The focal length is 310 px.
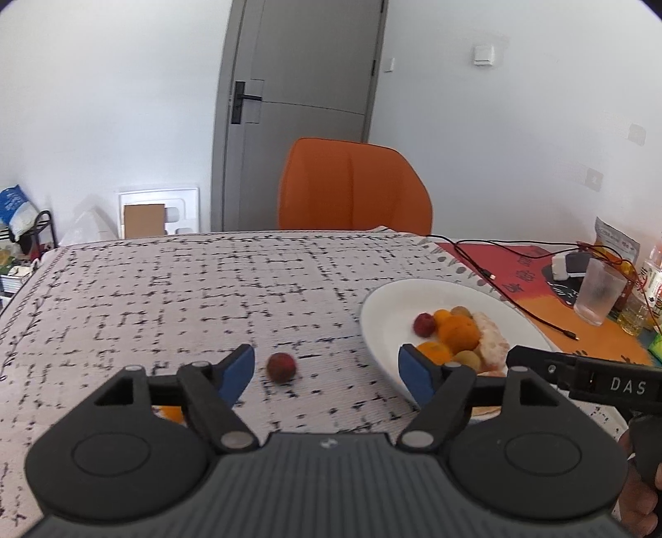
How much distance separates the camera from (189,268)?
368 millimetres

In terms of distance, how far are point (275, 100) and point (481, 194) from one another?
113.2 centimetres

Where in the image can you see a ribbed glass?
(598, 291)

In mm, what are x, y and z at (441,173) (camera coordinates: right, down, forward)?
(474, -436, 1189)

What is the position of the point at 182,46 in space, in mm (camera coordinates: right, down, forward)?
(-739, -1166, 1099)

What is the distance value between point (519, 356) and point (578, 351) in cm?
28.4

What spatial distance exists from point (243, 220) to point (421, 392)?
1.68 metres

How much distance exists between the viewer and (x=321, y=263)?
0.42m

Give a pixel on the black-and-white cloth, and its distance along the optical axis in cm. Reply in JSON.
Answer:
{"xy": [186, 290], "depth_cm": 32.3}

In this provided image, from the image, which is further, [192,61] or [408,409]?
[192,61]

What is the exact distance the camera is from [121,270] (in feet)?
1.11

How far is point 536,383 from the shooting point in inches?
3.03

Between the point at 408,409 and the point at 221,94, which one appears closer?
the point at 408,409

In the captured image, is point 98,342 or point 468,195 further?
point 468,195

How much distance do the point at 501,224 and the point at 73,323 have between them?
113.1 cm

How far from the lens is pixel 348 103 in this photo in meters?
1.57

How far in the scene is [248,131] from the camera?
1.46 metres

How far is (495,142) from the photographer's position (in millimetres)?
898

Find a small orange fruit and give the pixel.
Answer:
(170, 413)

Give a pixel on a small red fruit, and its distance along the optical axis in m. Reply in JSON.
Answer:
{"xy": [281, 367], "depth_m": 0.228}

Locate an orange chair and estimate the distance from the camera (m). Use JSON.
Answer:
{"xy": [353, 186], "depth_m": 0.841}

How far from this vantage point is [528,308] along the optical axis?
16.26 inches
